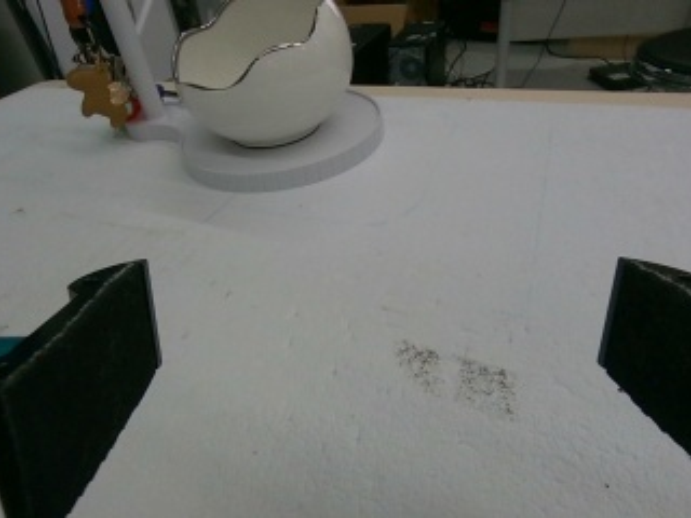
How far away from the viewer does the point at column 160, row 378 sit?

210 millimeters

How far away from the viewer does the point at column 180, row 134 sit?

400 millimeters

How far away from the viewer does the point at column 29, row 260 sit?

297 millimeters

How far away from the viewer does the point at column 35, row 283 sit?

277 millimeters

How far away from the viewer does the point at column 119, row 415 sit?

76 millimeters

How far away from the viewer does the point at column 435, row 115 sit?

399 millimeters

